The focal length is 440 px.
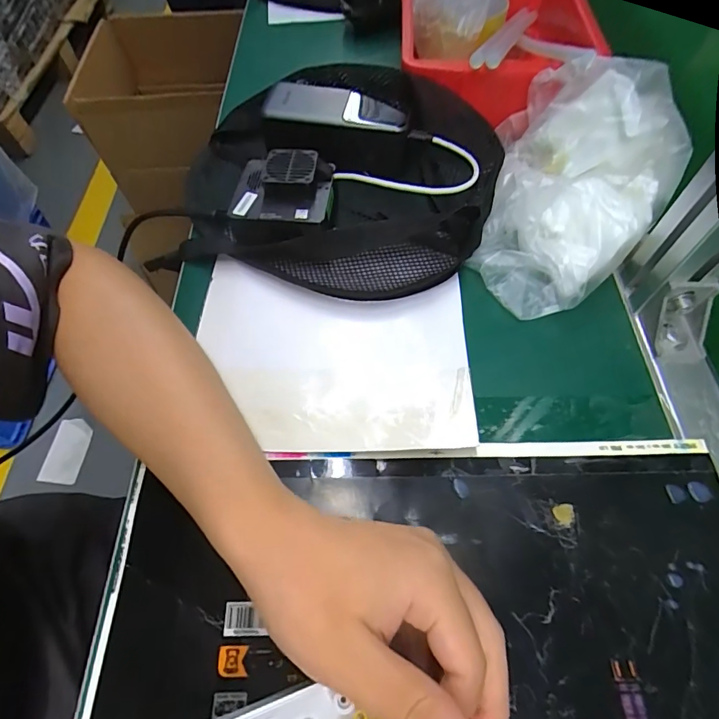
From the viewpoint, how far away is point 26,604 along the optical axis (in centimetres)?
30.6

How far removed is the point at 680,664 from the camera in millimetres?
229

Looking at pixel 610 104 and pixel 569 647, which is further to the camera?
pixel 610 104

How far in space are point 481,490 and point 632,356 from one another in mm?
156

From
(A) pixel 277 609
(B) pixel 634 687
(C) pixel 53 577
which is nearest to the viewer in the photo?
(A) pixel 277 609

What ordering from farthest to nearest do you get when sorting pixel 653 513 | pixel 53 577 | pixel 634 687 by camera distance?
pixel 53 577
pixel 653 513
pixel 634 687

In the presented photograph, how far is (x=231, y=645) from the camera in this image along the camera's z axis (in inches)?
9.22

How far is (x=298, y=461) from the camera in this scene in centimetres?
28.2

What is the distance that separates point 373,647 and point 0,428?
1.128 m

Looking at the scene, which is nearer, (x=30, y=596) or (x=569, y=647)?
(x=569, y=647)

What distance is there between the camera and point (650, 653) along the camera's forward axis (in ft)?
0.758

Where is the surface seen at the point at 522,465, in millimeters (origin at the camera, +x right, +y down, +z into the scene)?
(99, 65, 271)

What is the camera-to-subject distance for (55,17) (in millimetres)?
1639

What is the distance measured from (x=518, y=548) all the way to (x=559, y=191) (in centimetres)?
24.7

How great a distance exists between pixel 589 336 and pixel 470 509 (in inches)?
6.20

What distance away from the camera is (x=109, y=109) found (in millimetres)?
734

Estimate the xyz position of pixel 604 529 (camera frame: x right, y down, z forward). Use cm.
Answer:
(14.3, 9.9, 26.0)

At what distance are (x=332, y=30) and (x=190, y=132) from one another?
1.056ft

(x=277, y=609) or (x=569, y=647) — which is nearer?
(x=277, y=609)

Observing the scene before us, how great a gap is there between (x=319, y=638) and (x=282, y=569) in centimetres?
2.9

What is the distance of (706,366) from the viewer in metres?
0.311

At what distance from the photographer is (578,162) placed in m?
0.353

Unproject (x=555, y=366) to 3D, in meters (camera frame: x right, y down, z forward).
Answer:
(0.137, 0.005, 0.311)
